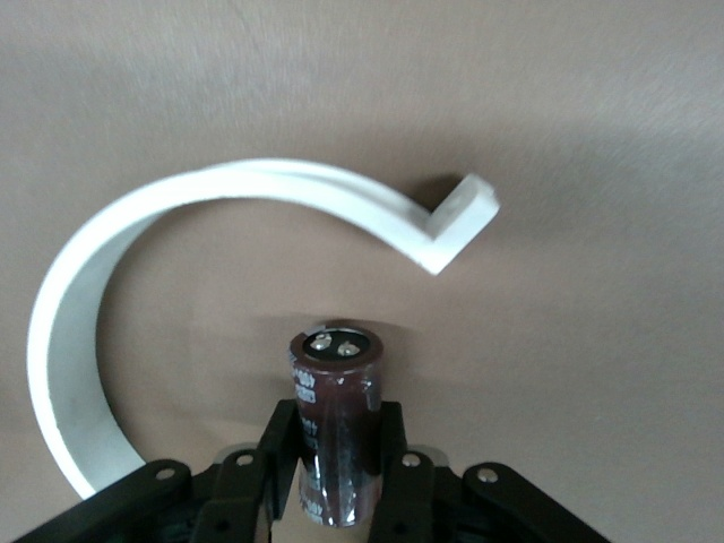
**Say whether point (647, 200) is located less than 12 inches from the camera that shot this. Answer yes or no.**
Yes.

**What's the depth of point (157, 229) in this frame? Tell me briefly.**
Point (157, 229) appears at a camera distance of 5.8 inches.

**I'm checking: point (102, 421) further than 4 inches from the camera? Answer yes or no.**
Yes.

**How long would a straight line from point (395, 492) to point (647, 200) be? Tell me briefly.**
The distance of point (395, 492) from point (647, 200) is about 4.6 inches.

